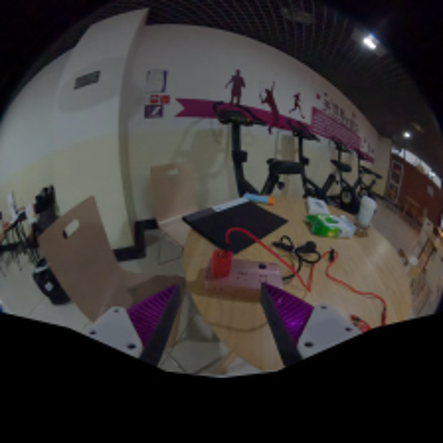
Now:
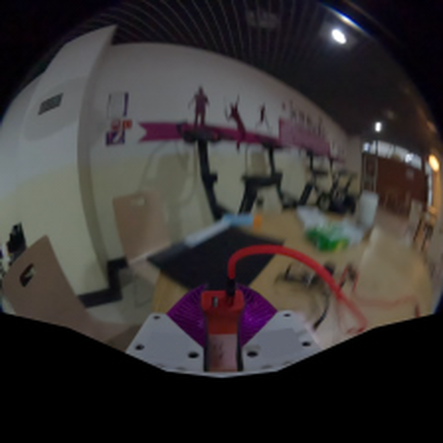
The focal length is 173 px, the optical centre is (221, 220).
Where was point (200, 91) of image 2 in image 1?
[237, 74]
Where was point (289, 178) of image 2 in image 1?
[316, 168]
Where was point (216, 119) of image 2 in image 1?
[251, 102]
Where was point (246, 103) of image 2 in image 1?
[281, 90]
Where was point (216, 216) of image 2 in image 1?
[241, 192]
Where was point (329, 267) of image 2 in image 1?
[310, 245]
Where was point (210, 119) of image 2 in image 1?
[245, 102]
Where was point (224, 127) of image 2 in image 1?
[258, 110]
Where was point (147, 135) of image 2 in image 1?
[184, 111]
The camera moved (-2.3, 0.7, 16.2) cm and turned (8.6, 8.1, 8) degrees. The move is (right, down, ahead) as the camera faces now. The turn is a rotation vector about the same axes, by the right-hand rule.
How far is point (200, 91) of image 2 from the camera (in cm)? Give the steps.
Match in image 1: (237, 74)
Lens distortion: too large to triangulate
Depth by eye ~ 161.7 cm
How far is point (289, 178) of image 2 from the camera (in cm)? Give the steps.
Match in image 1: (316, 168)
Lens distortion: too large to triangulate
Depth by eye ~ 298.9 cm
